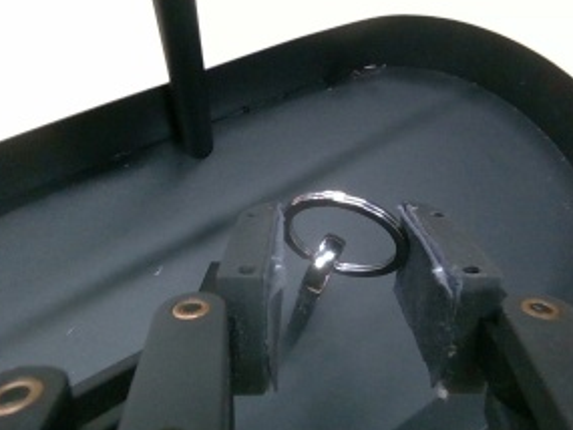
What's the distance to the black oval tray at 517,81 from the camera position? Seen from the camera, the black oval tray at 517,81 lies at a depth of 19.6 cm.
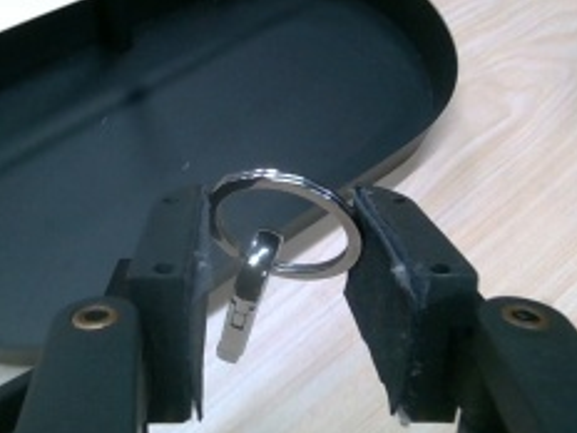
What's the distance to the spot at 543,118 from the camera position? Seen from the camera, the spot at 543,118 lies at a depth of 31.6 cm.
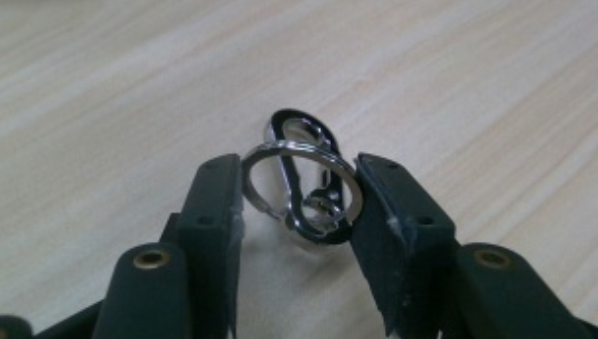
What's the distance to the spot at 203,239 from the camera position? Seen from the camera, the spot at 203,239 lies at a depth of 7.4 cm.
